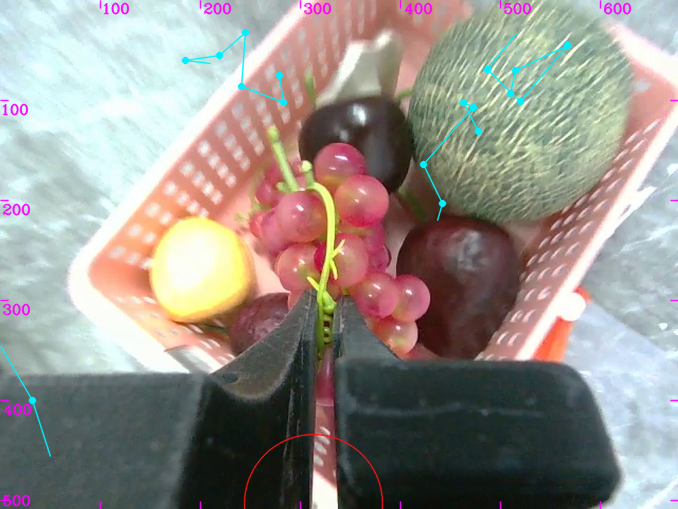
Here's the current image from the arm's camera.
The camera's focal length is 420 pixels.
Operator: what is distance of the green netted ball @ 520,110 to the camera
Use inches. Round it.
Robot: The depth of the green netted ball @ 520,110 is 7 inches.
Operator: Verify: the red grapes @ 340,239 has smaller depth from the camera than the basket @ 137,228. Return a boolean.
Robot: True
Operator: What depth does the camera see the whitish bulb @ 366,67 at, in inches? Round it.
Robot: Along the camera's viewing axis, the whitish bulb @ 366,67 is 10 inches out.
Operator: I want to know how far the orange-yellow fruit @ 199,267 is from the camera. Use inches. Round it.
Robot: The orange-yellow fruit @ 199,267 has a depth from the camera of 9 inches.
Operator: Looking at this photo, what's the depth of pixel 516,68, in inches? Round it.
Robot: Relative to the camera, pixel 516,68 sits at a depth of 7 inches.
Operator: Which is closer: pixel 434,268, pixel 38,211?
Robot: Of pixel 38,211 and pixel 434,268, the one nearer the lens is pixel 434,268.
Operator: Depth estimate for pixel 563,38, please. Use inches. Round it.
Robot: From the viewpoint of this photo, pixel 563,38 is 7 inches away.
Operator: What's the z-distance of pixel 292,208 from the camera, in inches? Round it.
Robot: The camera is separated from pixel 292,208 by 6 inches.
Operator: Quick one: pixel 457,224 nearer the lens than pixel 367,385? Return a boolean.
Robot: False
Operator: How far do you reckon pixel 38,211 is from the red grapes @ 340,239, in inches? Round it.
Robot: The straight-line distance between pixel 38,211 and the red grapes @ 340,239 is 11 inches.
